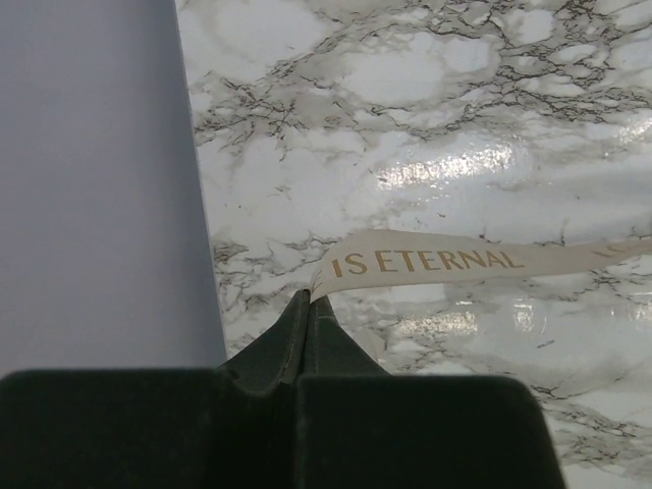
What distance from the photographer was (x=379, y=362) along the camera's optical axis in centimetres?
33.9

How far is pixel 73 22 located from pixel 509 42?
1.078 ft

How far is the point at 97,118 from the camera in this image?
32.1cm

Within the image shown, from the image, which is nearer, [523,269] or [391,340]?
[523,269]

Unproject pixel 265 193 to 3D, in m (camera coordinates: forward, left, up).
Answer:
(0.358, 0.057, 0.050)

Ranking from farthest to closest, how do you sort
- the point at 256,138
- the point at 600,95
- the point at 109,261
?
the point at 256,138
the point at 109,261
the point at 600,95

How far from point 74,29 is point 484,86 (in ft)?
1.038

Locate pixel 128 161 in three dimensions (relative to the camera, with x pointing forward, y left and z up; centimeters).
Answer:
(34.6, 17.4, 7.7)

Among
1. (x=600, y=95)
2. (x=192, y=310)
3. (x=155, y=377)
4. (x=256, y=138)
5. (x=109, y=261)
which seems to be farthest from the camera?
(x=192, y=310)

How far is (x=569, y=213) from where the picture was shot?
27.2cm

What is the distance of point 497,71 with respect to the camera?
27.7cm

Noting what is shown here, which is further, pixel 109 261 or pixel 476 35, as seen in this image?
pixel 109 261

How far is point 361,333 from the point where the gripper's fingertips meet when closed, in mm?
203

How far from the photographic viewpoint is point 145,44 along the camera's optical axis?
0.371 metres

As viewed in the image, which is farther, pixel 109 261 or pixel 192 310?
pixel 192 310

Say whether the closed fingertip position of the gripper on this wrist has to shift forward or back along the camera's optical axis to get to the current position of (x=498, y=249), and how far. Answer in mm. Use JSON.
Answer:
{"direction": "forward", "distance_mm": 143}

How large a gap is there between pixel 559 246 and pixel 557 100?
0.324 ft

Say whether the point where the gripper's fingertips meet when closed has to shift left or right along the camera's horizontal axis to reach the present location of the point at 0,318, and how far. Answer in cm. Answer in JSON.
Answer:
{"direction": "left", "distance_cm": 20.1}

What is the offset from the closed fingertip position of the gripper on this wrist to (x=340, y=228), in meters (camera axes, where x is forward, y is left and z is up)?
(0.186, -0.016, 0.036)

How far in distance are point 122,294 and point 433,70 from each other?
0.304 meters

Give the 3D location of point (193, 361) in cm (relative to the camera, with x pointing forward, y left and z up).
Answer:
(39.4, 13.4, -11.1)

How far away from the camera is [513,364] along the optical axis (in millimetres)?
298

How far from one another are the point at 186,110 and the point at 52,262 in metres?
0.188

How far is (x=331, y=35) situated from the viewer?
31.7 cm

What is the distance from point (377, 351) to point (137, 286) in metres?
0.215

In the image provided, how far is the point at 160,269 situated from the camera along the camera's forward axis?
0.368 meters

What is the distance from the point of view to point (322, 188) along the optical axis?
337mm
